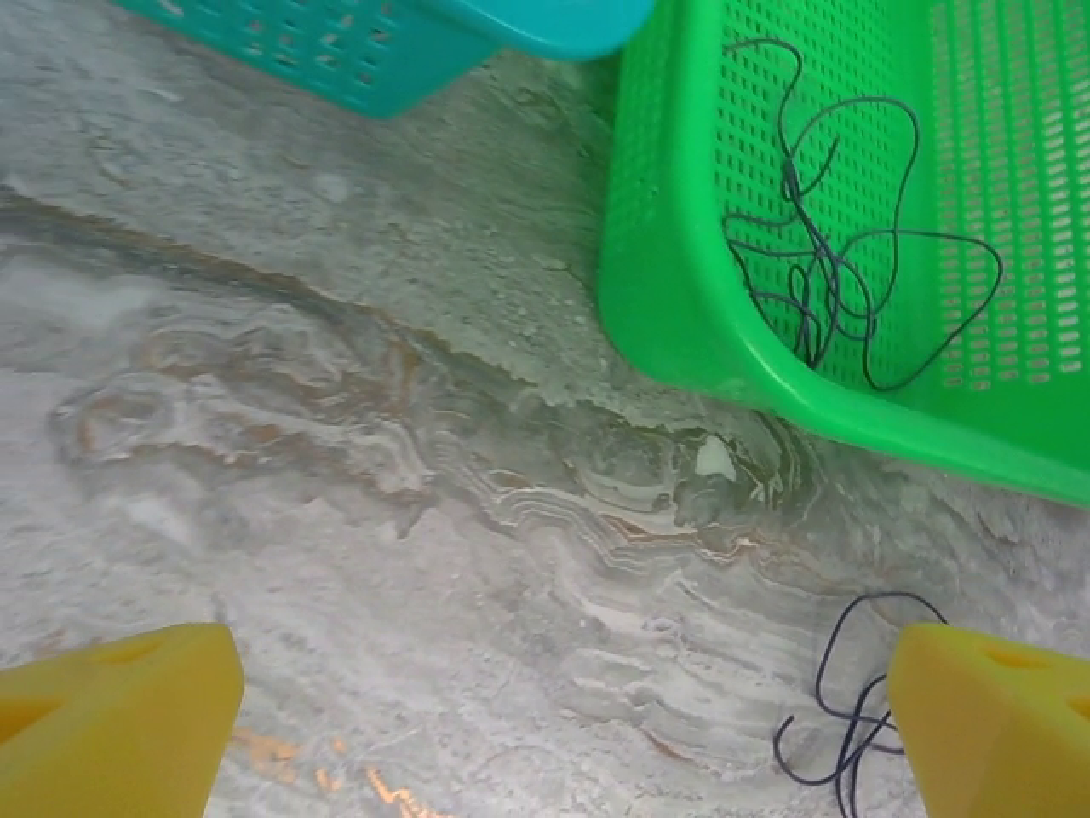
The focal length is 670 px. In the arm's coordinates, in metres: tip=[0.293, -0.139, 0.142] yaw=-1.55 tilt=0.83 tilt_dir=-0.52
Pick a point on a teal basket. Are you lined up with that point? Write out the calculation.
Teal basket: at (368, 55)
Where the gripper would land if lowered vertically: (356, 611)
Offset right in the picture ≈ -0.019 m
Offset up in the picture ≈ 0.150 m
Picture right, in the arm's axes = (cos(yaw), sin(yaw)) = (cos(-1.55), sin(-1.55)) = (0.021, -1.000)
Picture up, in the arm's axes = (-sin(yaw), cos(yaw)) = (1.000, 0.021)
Move = offset right × picture right + offset up × picture up = -0.019 × (0.021, -1.000) + 0.150 × (1.000, 0.021) = (0.150, 0.022) m
Target = tip + move = (0.293, -0.139) + (0.150, 0.022) = (0.443, -0.117) m
Length of the move = √(0.150² + 0.022²) = 0.152 m
Lined up (within 0.02 m)? 0.152 ≥ 0.02, so no
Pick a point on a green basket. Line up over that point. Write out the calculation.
Green basket: at (993, 75)
Where the gripper would land if lowered vertically: (356, 611)
Offset right in the picture ≈ 0.305 m
Offset up in the picture ≈ 0.270 m
Picture right, in the arm's axes = (cos(yaw), sin(yaw)) = (cos(-1.55), sin(-1.55)) = (0.021, -1.000)
Picture up, in the arm's axes = (-sin(yaw), cos(yaw)) = (1.000, 0.021)
Move = offset right × picture right + offset up × picture up = 0.305 × (0.021, -1.000) + 0.270 × (1.000, 0.021) = (0.276, -0.299) m
Target = tip + move = (0.293, -0.139) + (0.276, -0.299) = (0.569, -0.438) m
Length of the move = √(0.276² + (-0.299)²) = 0.407 m
Lined up to begin with (within 0.02 m)? 0.407 ≥ 0.02, so no
